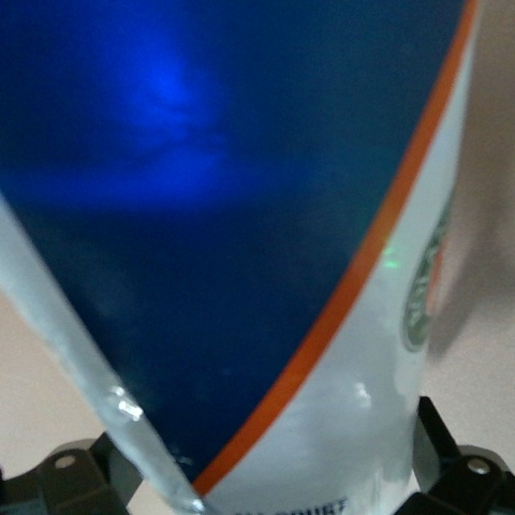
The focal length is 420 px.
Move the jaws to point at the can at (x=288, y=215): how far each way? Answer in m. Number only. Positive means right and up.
[0.005, 0.079]

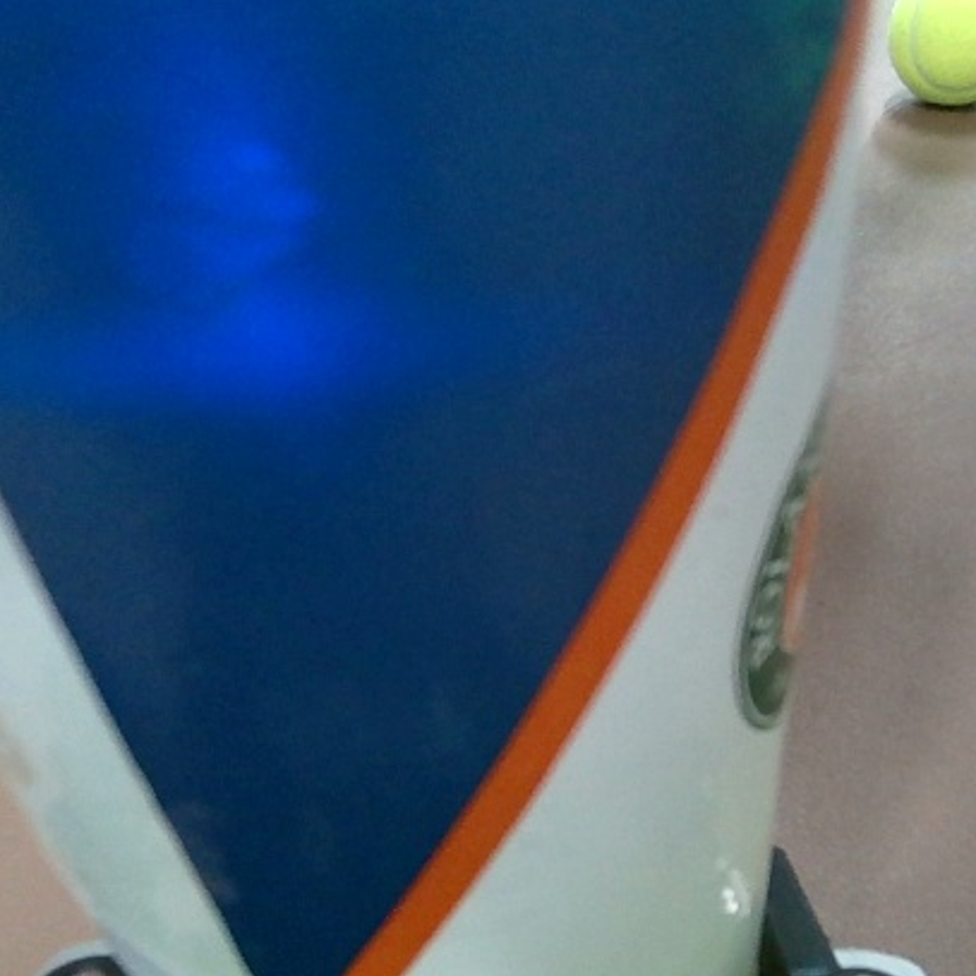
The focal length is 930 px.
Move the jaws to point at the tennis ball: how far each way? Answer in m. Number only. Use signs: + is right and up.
[0.193, 0.279]

